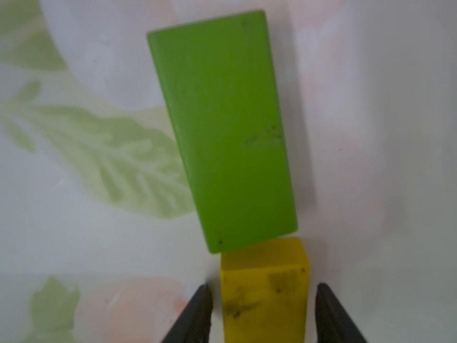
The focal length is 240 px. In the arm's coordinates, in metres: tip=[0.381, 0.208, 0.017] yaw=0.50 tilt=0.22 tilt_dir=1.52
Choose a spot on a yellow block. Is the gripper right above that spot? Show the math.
Yellow block: at (264, 304)
Going straight down, the gripper lands at: (264, 294)
Error right in the picture ≈ -0.001 m
Error up in the picture ≈ 0.004 m
Picture right, in the arm's axes = (cos(yaw), sin(yaw)) = (cos(0.50), sin(0.50)) = (0.878, 0.479)
Picture up, in the arm's axes = (-sin(yaw), cos(yaw)) = (-0.479, 0.878)
Move = error right × picture right + error up × picture up = -0.001 × (0.878, 0.479) + 0.004 × (-0.479, 0.878) = (-0.003, 0.003) m
New position = tip + move = (0.381, 0.208) + (-0.003, 0.003) = (0.378, 0.211) m
Distance to move = √((-0.003)² + 0.003²) = 0.004 m
Lined up (within 0.02 m)? 0.004 < 0.02, so yes
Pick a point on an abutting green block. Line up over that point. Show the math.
Abutting green block: at (222, 132)
Going straight down, the gripper lands at: (264, 294)
Error right in the picture ≈ -0.014 m
Error up in the picture ≈ 0.061 m
Picture right, in the arm's axes = (cos(yaw), sin(yaw)) = (cos(0.50), sin(0.50)) = (0.878, 0.479)
Picture up, in the arm's axes = (-sin(yaw), cos(yaw)) = (-0.479, 0.878)
Move = error right × picture right + error up × picture up = -0.014 × (0.878, 0.479) + 0.061 × (-0.479, 0.878) = (-0.042, 0.047) m
New position = tip + move = (0.381, 0.208) + (-0.042, 0.047) = (0.339, 0.255) m
Distance to move = √((-0.042)² + 0.047²) = 0.063 m
Lined up before moving (within 0.02 m)? 0.063 ≥ 0.02, so no
